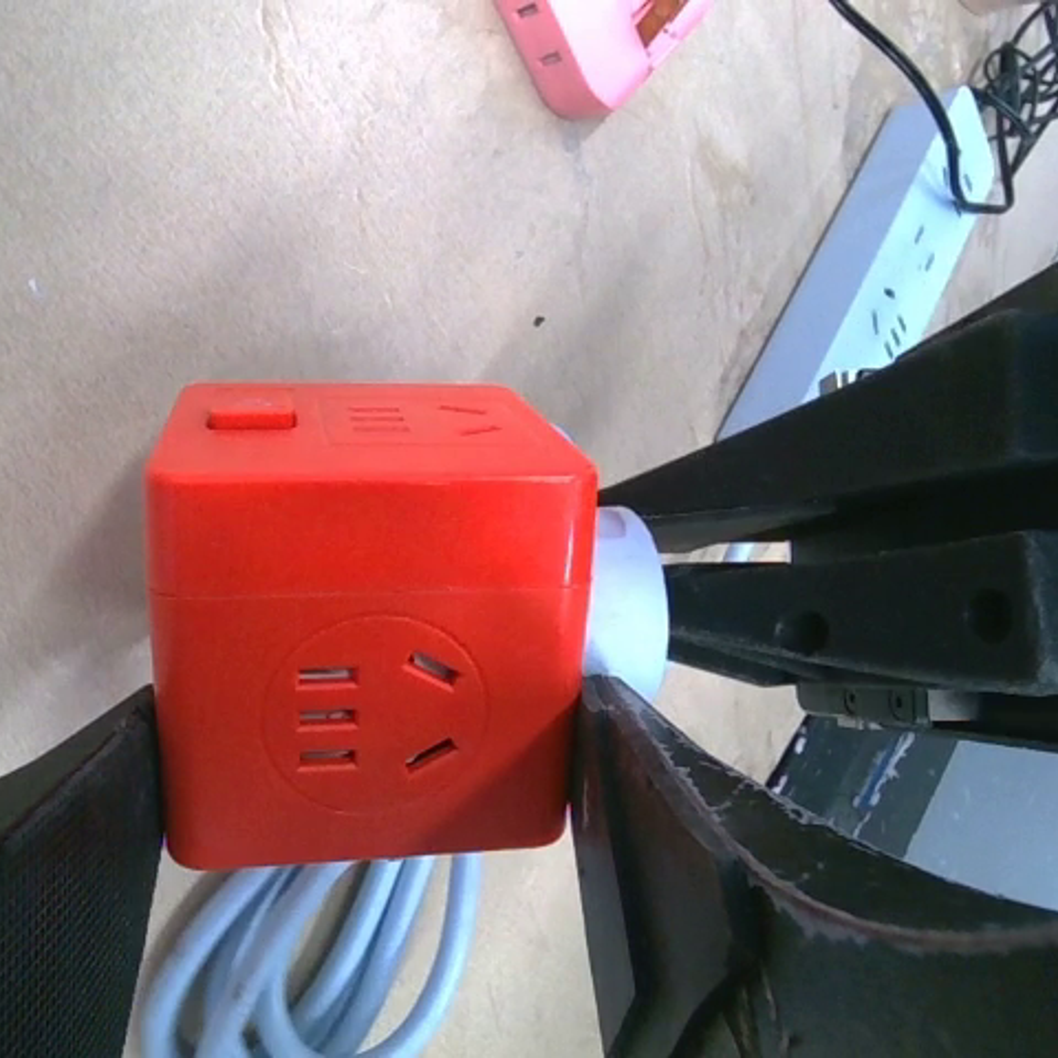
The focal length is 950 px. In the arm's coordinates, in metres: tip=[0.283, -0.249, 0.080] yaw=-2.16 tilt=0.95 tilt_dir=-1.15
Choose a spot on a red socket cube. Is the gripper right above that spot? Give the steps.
Red socket cube: pixel (371, 629)
Spot straight below the gripper: (387, 692)
Gap right in the image: about -0.017 m
Gap up in the image: about 0.014 m
Image right, in the arm's axes = (cos(yaw), sin(yaw)) = (cos(-2.16), sin(-2.16)) = (-0.556, -0.831)
Image up, in the arm's axes = (-sin(yaw), cos(yaw)) = (0.831, -0.556)
Move = gap right * image right + gap up * image up = -0.017 * (-0.556, -0.831) + 0.014 * (0.831, -0.556) = (0.021, 0.006) m
Goal = tip + move = (0.283, -0.249) + (0.021, 0.006) = (0.304, -0.243) m
Length of the move = sqrt(0.021^2 + 0.006^2) = 0.022 m
Lined up (within 0.02 m)? 0.022 >= 0.02, so no
